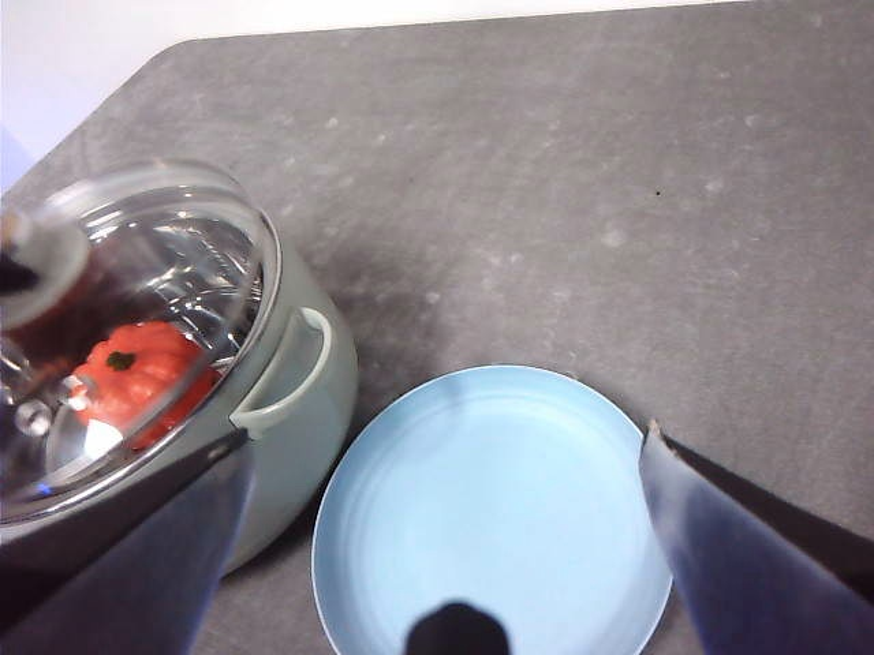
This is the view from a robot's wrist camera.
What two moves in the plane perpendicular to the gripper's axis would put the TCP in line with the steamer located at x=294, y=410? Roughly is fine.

Left by 0.07 m and down by 0.07 m

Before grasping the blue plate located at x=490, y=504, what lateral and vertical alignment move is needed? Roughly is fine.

Right by 0.03 m and down by 0.16 m

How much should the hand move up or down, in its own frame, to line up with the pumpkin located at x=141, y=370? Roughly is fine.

Down by 0.08 m

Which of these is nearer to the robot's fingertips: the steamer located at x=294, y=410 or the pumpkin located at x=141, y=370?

The steamer

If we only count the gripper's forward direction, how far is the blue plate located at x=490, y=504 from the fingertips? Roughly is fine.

0.18 m

